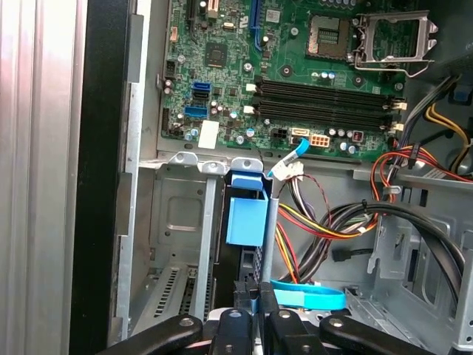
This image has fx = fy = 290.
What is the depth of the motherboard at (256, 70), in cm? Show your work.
Physical size ≈ 24.2 cm
Endpoints: (165, 64), (404, 82)
Size in the image = √((404 - 165)² + (82 - 64)²) = 240 px
Distance from the camera = focal length × physical size / size in the image = 290 × 24.2 / 240 = 29.2 cm
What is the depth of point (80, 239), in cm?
14.1
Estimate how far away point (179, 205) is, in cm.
31.3
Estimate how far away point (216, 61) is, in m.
0.29
